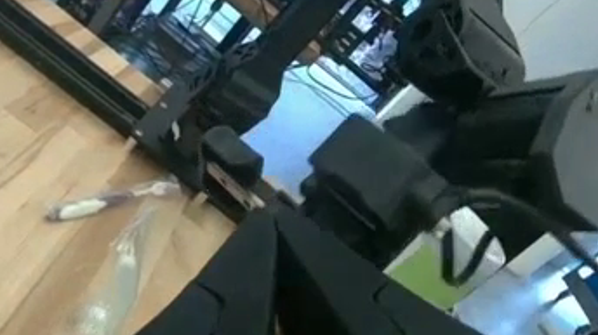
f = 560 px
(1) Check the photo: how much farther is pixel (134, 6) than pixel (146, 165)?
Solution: 188.3 cm
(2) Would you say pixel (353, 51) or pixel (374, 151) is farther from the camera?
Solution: pixel (353, 51)
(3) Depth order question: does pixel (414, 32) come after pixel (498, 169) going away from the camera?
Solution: yep
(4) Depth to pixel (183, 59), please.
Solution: 279.6 cm
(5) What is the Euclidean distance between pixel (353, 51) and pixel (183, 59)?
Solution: 88.2 cm
